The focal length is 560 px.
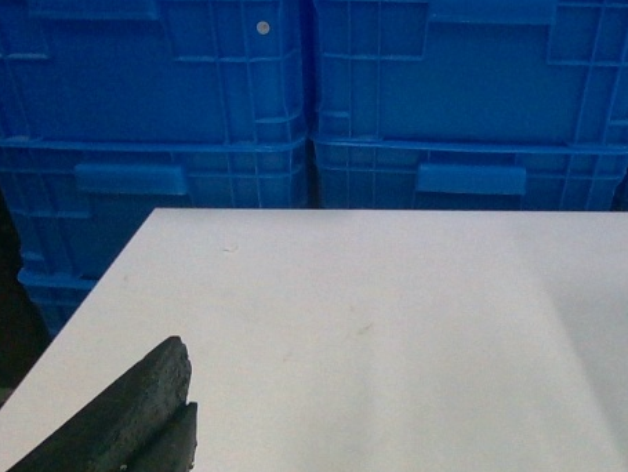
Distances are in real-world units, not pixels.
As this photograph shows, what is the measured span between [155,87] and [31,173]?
0.516 feet

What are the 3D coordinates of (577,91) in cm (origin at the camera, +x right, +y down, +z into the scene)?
(23.9, -13.2, 48.2)

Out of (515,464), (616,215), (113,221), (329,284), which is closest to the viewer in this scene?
(515,464)

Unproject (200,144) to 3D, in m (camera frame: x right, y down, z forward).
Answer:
(-0.102, -0.084, 0.525)

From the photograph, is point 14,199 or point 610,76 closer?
point 610,76

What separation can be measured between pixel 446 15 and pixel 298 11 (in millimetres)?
128

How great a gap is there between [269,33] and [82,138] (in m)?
0.203

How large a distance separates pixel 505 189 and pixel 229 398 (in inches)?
12.95

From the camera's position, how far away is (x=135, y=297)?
1.419ft

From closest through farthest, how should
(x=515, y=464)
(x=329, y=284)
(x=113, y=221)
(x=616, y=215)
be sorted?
(x=515, y=464) < (x=329, y=284) < (x=616, y=215) < (x=113, y=221)

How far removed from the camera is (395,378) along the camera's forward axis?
0.343 metres

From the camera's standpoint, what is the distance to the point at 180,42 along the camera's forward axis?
1.566 feet

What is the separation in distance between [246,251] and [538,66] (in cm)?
30.3

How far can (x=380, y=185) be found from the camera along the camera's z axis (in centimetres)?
55.4

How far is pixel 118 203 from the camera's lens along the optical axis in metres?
0.561

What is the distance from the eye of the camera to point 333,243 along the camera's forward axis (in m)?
0.481

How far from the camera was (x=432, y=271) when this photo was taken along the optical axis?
17.33 inches

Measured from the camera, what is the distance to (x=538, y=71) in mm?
477

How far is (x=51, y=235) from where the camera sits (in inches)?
23.35

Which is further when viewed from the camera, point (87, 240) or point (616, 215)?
point (87, 240)

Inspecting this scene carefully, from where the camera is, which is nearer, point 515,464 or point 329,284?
point 515,464

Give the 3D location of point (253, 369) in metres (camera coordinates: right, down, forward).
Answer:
(-0.037, 0.084, 0.358)

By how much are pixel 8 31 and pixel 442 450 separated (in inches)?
18.65
